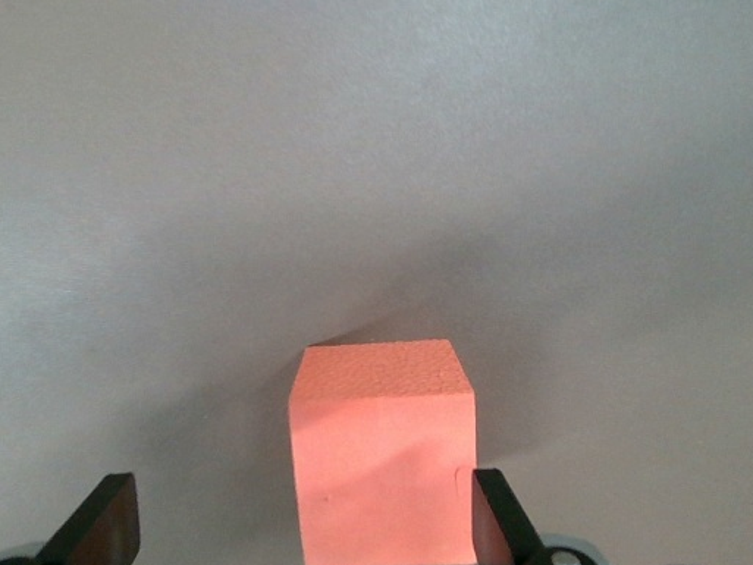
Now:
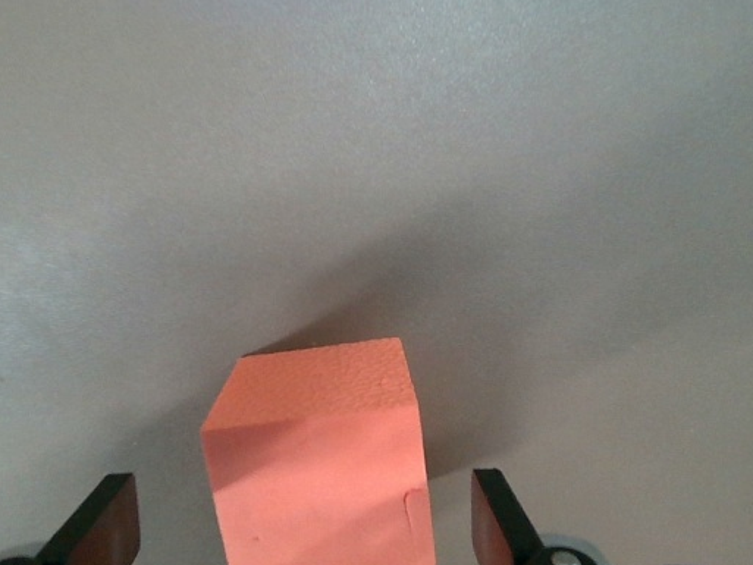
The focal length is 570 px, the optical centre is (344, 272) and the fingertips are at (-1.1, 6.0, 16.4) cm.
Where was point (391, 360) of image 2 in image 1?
[444, 357]
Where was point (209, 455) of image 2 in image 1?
[293, 424]
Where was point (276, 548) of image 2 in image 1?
[342, 508]
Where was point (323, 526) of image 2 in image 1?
[385, 492]
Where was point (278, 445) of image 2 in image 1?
[352, 419]
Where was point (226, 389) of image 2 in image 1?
[302, 372]
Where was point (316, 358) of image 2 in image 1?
[376, 352]
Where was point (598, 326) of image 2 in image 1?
[620, 337]
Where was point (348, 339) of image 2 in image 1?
[401, 338]
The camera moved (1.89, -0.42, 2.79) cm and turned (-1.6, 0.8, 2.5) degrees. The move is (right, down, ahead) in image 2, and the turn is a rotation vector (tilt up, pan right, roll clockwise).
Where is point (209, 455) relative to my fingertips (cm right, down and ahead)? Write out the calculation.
In image 1: (293, 424)
Lens distortion: small
Corrected for the turn = (293, 424) rotated by (1.6, -0.8, -2.5) degrees = (292, 409)
Shift in x = 292 - 209 = 83 px
Pixels from centre = 292 - 344 = -52 px
Depth = (focal length × move right - pixels from centre × move ahead) / shift = (570 × 1.89 - (-52) × 2.79) / 83 = (1077.3 - (-145.08)) / 83 = 1222.38 / 83 = 14.7 cm
Right of the camera = (x - centre x) × depth / focal length = (209 - 344) × 14.7 / 570 = -3.5 cm
Down from the camera = (y - centre y) × depth / focal length = (455 - 272) × 14.7 / 570 = 4.7 cm
From the fingertips = (right, down, depth) - fingertips = (-3.5, 4.7, 14.7) - (-1.1, 6.0, 16.4) = (-2.4, -1.3, -1.7) cm
Between the fingers? maybe
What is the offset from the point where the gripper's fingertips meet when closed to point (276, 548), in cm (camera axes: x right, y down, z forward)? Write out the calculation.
In image 1: (342, 508)
Lens distortion: small
Corrected for the turn = (342, 508) rotated by (1.6, -0.8, -2.5) degrees = (344, 490)
Shift in x = 344 - 276 = 68 px
Pixels from centre = 344 - 344 = 0 px
Depth = (focal length × move right - pixels from centre × move ahead) / shift = (570 × 1.89 - 0 × 2.79) / 68 = (1077.3 - 0) / 68 = 1077.3 / 68 = 15.8 cm
Right of the camera = (x - centre x) × depth / focal length = (276 - 344) × 15.8 / 570 = -1.9 cm
Down from the camera = (y - centre y) × depth / focal length = (548 - 272) × 15.8 / 570 = 7.7 cm
From the fingertips = (right, down, depth) - fingertips = (-1.9, 7.7, 15.8) - (-1.1, 6.0, 16.4) = (-0.8, 1.7, -0.6) cm
Between the fingers? maybe
